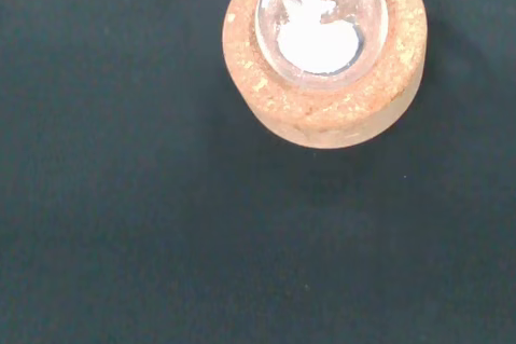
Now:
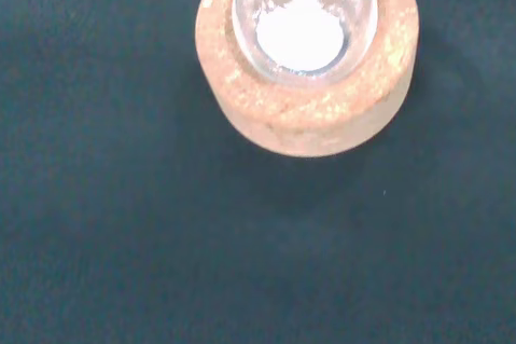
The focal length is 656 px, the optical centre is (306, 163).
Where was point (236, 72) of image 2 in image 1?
[263, 81]
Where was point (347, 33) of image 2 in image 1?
[361, 37]
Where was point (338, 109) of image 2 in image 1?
[358, 108]
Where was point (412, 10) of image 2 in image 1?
[419, 11]
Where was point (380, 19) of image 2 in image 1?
[391, 21]
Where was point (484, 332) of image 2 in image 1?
[501, 297]
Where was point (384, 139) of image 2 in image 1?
[401, 127]
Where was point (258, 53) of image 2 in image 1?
[281, 61]
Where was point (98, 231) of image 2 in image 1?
[151, 228]
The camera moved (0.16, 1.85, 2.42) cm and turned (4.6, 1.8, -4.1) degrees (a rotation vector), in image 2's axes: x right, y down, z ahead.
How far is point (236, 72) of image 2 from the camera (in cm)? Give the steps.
Match in image 1: (263, 81)
Lens distortion: small
Corrected for the turn = (263, 81) rotated by (-4.6, -1.8, 4.1) degrees = (247, 130)
Parallax in y = 130 - 72 = 58 px
Pixels from centre = 130 - 163 = -33 px
Depth = (focal length · move down - pixels from centre · move ahead) / parallax = (656 · 1.85 - (-33) · 2.42) / 58 = (1213.6 - (-79.86)) / 58 = 1293.46 / 58 = 22.3 cm
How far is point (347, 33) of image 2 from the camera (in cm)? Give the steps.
Match in image 1: (361, 37)
Lens distortion: small
Corrected for the turn = (361, 37) rotated by (-4.6, -1.8, 4.1) degrees = (347, 95)
Parallax in y = 95 - 33 = 62 px
Pixels from centre = 95 - 163 = -68 px
Depth = (focal length · move down - pixels from centre · move ahead) / parallax = (656 · 1.85 - (-68) · 2.42) / 62 = (1213.6 - (-164.56)) / 62 = 1378.16 / 62 = 22.2 cm
